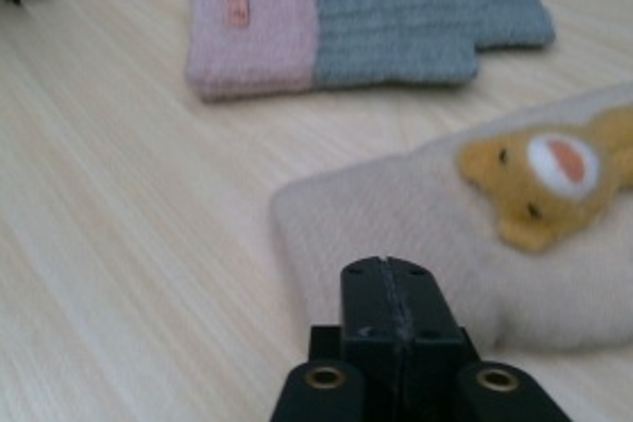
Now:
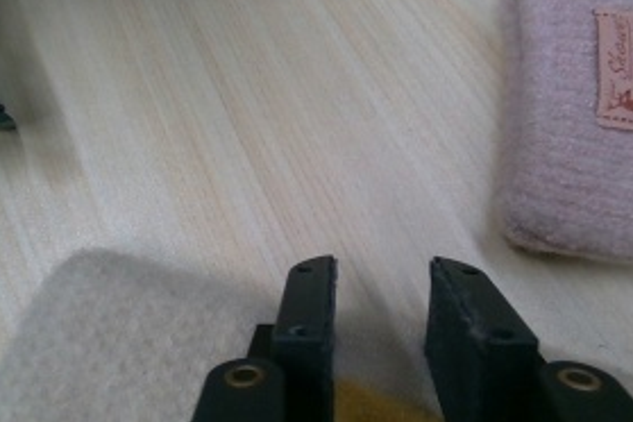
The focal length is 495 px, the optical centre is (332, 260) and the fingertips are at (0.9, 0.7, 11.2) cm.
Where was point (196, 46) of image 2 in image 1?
[14, 51]
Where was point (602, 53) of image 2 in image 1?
out of view
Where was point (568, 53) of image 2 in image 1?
out of view
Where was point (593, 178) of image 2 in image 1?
[222, 48]
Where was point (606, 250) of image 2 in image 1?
[239, 81]
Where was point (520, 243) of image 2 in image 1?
[199, 93]
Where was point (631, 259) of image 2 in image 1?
[256, 85]
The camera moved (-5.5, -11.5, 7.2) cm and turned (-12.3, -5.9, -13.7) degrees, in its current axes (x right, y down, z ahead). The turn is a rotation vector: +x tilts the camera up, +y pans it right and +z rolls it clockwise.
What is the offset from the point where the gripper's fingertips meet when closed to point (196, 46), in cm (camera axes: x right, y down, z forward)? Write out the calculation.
In image 1: (14, 51)
Lens distortion: small
With the camera's turn undone = (14, 51) rotated by (12.3, 5.9, 13.7) degrees = (118, -144)
Disparity in y = -144 − 46 = -190 px
Pixels from centre = -144 − 260 = -404 px
Depth = (focal length × move down − pixels from centre × move ahead) ÷ disparity = (495 × (-11.5) − (-404) × 7.2) ÷ (-190) = (-5692.5 − (-2908.8)) ÷ (-190) = -2783.7 ÷ (-190) = 14.7 cm
Right of the camera = (x − centre x) × depth ÷ focal length = (196 − 332) × 14.7 ÷ 495 = -4.0 cm
Down from the camera = (y − centre y) × depth ÷ focal length = (46 − 260) × 14.7 ÷ 495 = -6.4 cm
Offset = (right, down, depth) − fingertips = (-4.0, -6.4, 14.7) − (0.9, 0.7, 11.2) = (-4.9, -7.1, 3.5) cm
Between the fingers? no
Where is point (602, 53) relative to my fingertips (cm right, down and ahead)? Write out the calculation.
In image 1: out of view, so can't triangulate
Depth by eye ≈ 11.3 cm
Right of the camera = (x − centre x) × depth ÷ focal length = (602 − 332) × 11.3 ÷ 495 = 6.2 cm
Down from the camera = (y − centre y) × depth ÷ focal length = (53 − 260) × 11.3 ÷ 495 = -4.7 cm
Offset = (right, down, depth) − fingertips = (6.2, -4.7, 11.3) − (0.9, 0.7, 11.2) = (5.3, -5.4, 0.1) cm
Between the fingers? no
